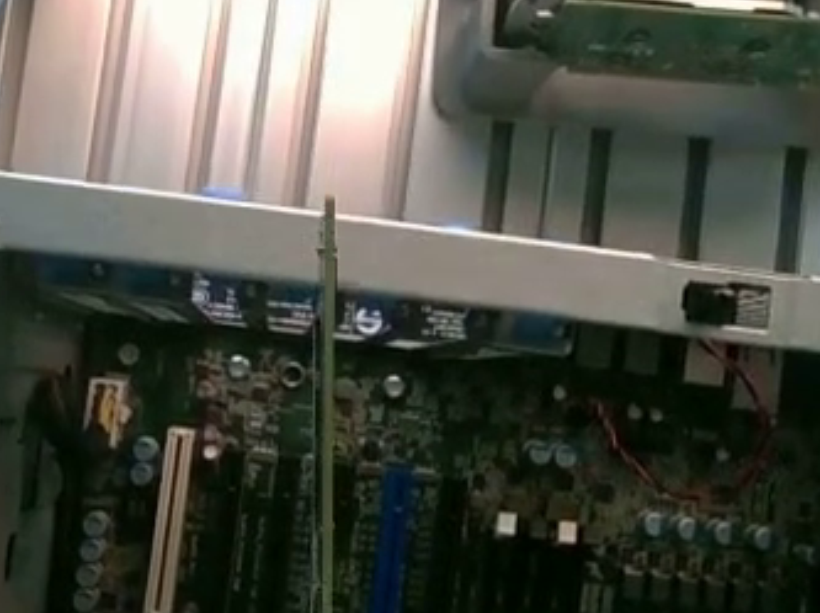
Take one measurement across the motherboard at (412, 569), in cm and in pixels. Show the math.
Real span ≈ 28.2 cm
Endpoints: (60, 537), (812, 607)
Span in pixels = √((812 - 60)² + (607 - 537)²) = 755 px
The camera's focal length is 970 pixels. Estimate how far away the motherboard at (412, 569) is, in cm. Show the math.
Depth = focal length × real span / span in pixels = 970 × 28.2 / 755 = 36.2 cm
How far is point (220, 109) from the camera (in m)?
0.386
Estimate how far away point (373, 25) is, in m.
0.388
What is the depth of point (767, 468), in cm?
36.3
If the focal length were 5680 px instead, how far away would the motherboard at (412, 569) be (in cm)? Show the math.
Depth = focal length × real span / span in pixels = 5680 × 28.2 / 755 = 212.2 cm
